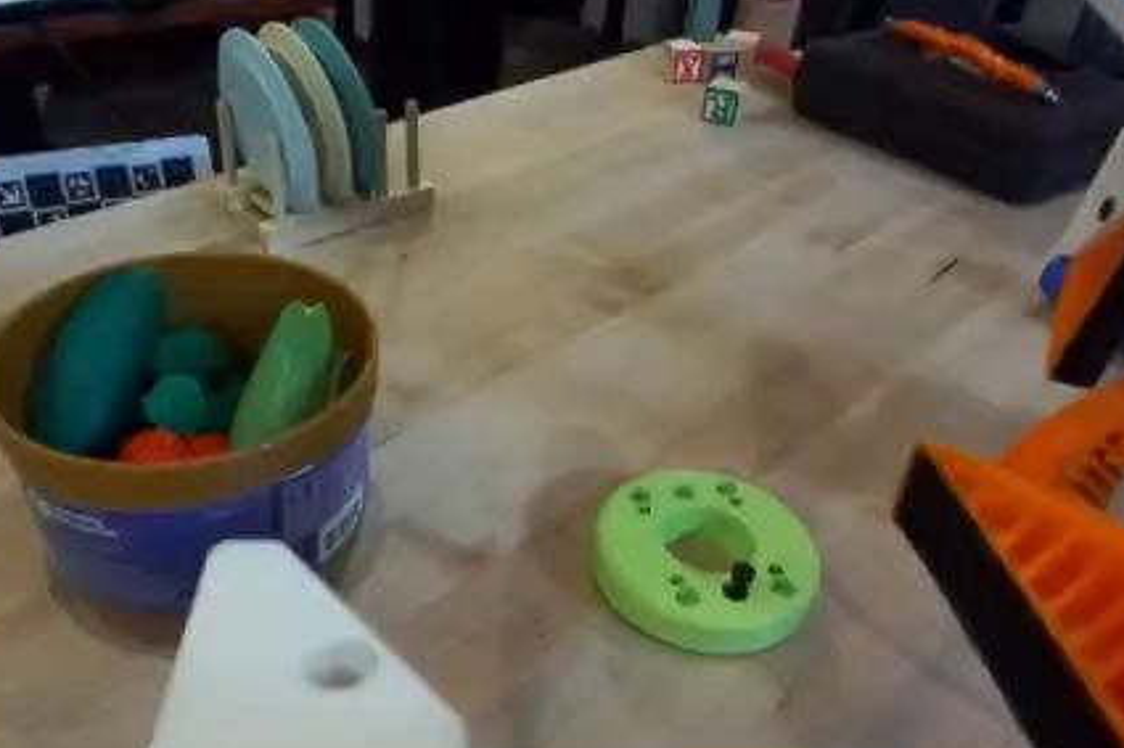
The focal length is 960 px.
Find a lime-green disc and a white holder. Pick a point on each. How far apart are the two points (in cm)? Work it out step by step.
Lime-green disc: pixel (702, 611), depth ≈ 35.6 cm
White holder: pixel (292, 231), depth ≈ 60.8 cm
Offset across the image ≈ 27.4 cm
Depth offset = 60.8 - 35.6 = 25.2 cm
Distance = sqrt(offset across the image^2 + depth offset^2) = sqrt(27.4^2 + 25.2^2) = 37.2 cm
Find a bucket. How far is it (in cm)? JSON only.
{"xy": [133, 519], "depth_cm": 29.9}
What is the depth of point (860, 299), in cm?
59.0
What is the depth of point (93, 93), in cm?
156.7
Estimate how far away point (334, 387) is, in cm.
35.2
